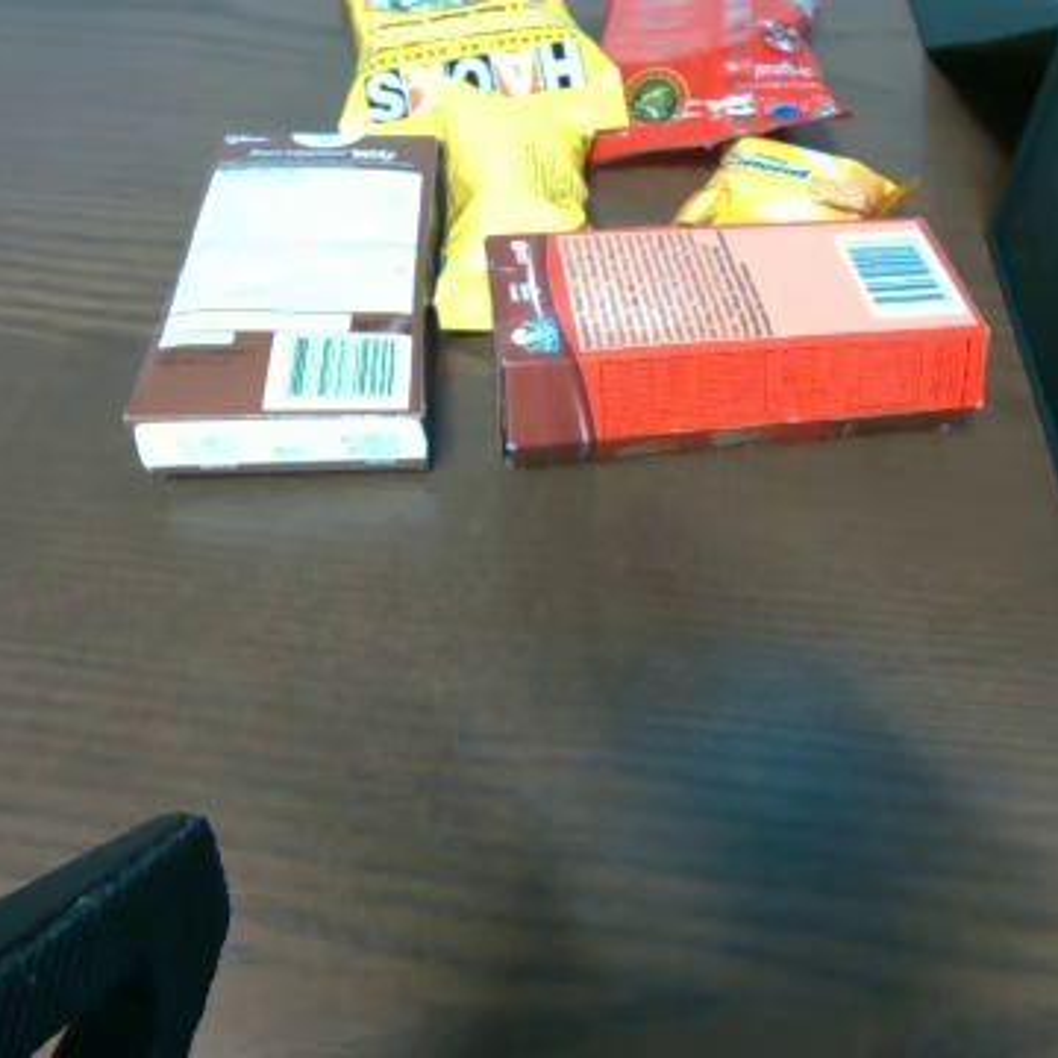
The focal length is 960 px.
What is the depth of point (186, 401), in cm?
25.0
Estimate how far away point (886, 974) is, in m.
0.200
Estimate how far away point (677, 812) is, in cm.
22.0
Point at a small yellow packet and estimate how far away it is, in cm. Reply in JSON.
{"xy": [512, 145], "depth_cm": 32.8}
